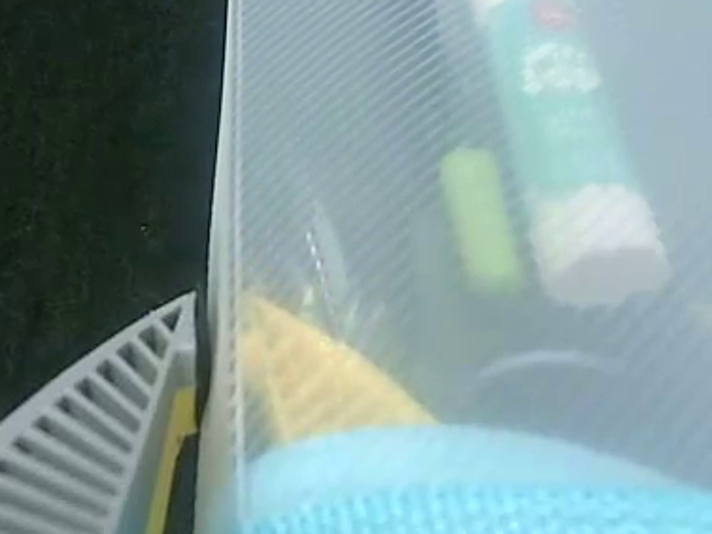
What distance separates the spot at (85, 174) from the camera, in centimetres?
The camera is 21.5cm from the spot at (85, 174).
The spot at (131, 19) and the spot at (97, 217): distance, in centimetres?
Close to 5.8cm.
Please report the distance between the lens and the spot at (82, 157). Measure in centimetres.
The depth is 21.7cm.
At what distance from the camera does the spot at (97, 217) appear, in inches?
Its depth is about 8.4in.
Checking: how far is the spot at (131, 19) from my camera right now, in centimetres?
That's 22.9cm.
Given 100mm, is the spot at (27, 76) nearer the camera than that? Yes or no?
no
